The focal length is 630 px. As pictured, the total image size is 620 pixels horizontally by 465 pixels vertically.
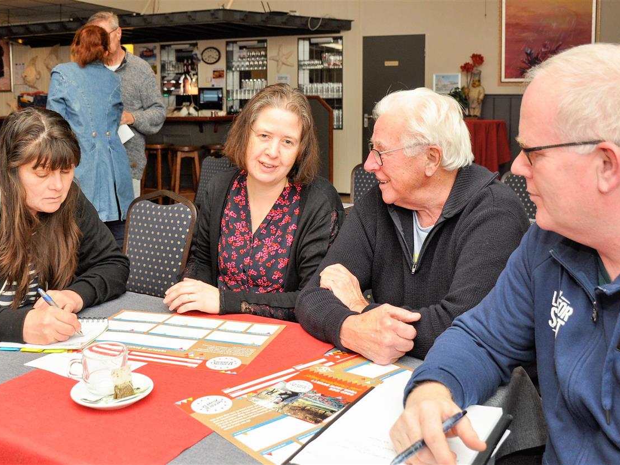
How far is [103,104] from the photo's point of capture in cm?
394

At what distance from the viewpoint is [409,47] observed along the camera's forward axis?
9806mm

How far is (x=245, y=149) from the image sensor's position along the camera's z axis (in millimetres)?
2448

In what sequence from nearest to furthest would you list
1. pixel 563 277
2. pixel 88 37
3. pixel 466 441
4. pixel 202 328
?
1. pixel 466 441
2. pixel 563 277
3. pixel 202 328
4. pixel 88 37

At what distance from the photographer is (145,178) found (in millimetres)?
7961

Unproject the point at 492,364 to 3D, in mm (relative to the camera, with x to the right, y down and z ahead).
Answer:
(403, 294, 1397)

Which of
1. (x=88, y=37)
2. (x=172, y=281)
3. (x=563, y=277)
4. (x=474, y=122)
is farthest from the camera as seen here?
(x=474, y=122)

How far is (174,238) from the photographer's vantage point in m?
2.91

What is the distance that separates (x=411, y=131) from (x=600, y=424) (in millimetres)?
1096

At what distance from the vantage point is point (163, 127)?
28.0ft

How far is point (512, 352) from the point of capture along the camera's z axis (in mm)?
1428

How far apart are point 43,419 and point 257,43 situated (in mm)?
10048

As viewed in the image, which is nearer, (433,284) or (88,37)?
(433,284)

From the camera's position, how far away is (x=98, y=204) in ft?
12.9

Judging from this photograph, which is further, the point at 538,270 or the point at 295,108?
the point at 295,108

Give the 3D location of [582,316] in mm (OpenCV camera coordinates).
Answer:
(525, 162, 1215)

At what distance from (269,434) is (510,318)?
61cm

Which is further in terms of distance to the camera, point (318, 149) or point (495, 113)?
point (495, 113)

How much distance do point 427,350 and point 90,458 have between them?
2.82 feet

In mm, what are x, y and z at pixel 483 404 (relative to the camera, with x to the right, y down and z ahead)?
(372, 369, 1353)

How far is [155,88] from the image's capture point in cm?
474

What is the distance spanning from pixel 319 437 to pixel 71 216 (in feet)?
4.35

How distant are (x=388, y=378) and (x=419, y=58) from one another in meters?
9.02
